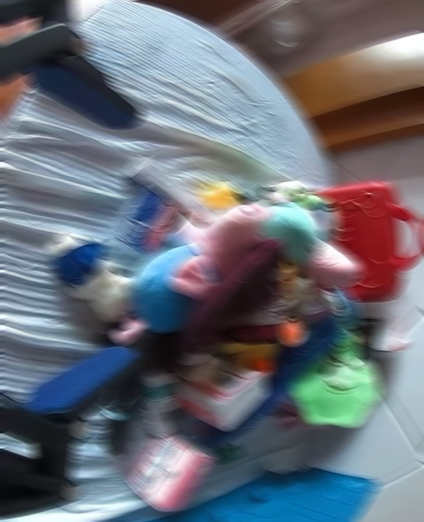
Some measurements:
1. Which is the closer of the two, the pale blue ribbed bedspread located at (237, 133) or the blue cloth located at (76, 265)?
the blue cloth
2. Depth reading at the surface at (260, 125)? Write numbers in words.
fifty-two centimetres
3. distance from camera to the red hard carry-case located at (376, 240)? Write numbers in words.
fifty-two centimetres
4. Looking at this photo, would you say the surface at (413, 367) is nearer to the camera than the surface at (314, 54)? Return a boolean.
true
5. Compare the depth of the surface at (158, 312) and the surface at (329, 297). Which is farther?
the surface at (329, 297)
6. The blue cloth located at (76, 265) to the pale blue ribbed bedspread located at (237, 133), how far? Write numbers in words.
thirty-nine centimetres
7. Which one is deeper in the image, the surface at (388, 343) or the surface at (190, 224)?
the surface at (388, 343)
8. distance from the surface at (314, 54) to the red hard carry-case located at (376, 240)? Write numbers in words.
one hundred four centimetres
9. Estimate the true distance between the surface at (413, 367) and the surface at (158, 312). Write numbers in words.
seventy-two centimetres
